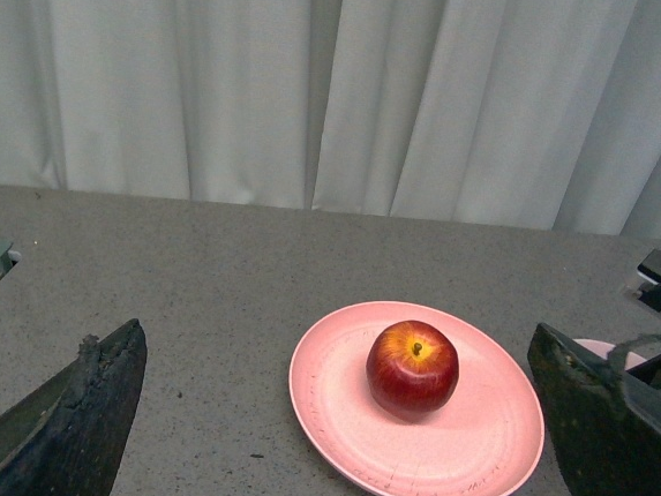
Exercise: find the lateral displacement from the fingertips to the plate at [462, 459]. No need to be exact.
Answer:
right: 13 cm
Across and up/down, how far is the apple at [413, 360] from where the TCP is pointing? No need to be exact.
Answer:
right: 9 cm; down: 20 cm
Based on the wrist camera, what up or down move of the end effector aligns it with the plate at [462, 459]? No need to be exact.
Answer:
down: 28 cm
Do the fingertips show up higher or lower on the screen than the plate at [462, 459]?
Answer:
higher
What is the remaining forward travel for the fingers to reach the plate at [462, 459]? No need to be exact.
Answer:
17 cm
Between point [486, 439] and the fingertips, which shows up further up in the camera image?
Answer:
the fingertips
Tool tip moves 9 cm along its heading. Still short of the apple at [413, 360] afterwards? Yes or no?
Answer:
yes
